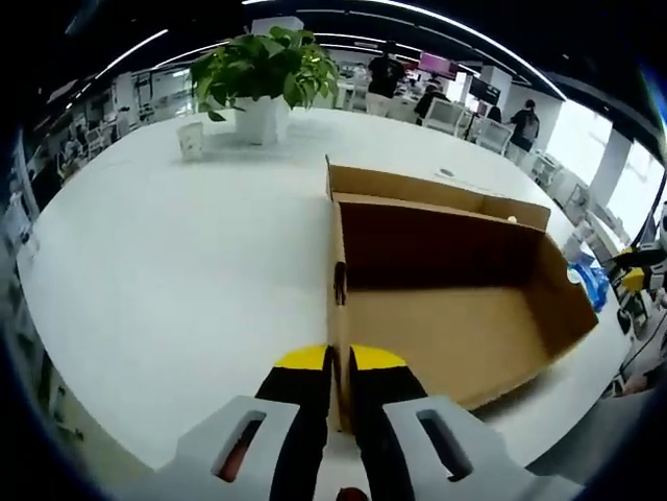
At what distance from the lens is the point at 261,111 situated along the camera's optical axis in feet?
1.309

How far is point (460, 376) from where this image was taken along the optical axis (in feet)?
0.484

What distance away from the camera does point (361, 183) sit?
30.1cm

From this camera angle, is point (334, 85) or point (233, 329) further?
point (334, 85)

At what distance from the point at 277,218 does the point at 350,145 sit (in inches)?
13.56

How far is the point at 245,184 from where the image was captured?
340 millimetres

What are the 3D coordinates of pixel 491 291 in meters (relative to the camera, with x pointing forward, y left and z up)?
(0.214, -0.177, -0.051)

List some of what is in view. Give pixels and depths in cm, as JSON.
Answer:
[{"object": "small white cup", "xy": [191, 138], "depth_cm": 36.7}, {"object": "brown cardboard shoe box", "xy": [448, 313], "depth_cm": 19.2}, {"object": "potted plant", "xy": [266, 68], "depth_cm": 31.1}]

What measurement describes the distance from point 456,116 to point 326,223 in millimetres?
2850

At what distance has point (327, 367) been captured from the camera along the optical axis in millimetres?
88

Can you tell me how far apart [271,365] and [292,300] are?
0.068 metres

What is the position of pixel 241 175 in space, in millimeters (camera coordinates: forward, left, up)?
(361, 186, 134)

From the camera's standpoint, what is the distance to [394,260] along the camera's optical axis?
21.1 cm

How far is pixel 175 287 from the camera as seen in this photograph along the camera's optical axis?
189 millimetres

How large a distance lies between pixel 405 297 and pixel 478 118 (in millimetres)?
3874

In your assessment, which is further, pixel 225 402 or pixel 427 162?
pixel 427 162

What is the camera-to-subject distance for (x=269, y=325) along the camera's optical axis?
18.3cm

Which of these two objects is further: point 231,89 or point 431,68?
point 431,68
